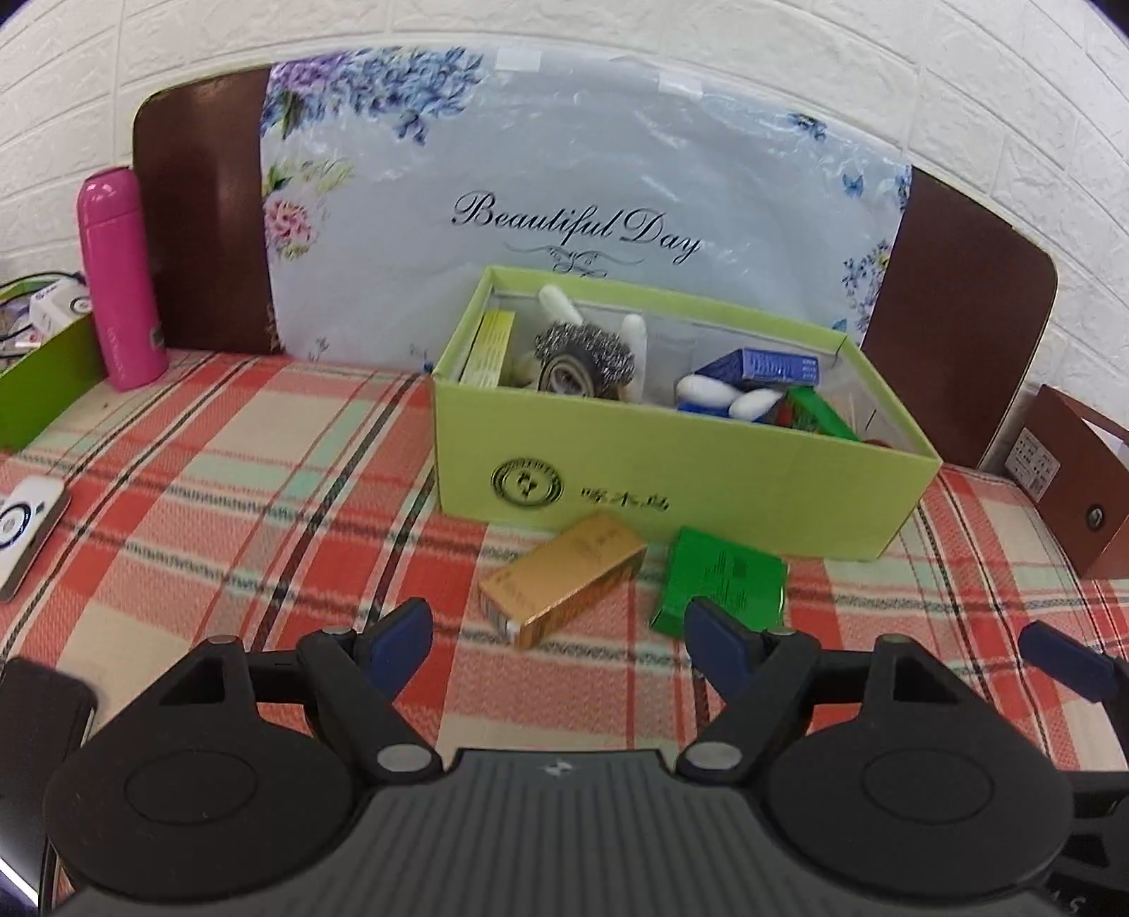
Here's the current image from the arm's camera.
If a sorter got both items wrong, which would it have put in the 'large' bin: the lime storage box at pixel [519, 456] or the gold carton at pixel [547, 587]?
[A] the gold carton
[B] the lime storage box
[A]
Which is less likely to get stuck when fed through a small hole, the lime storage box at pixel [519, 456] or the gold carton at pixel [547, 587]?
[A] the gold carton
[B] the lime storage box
[A]
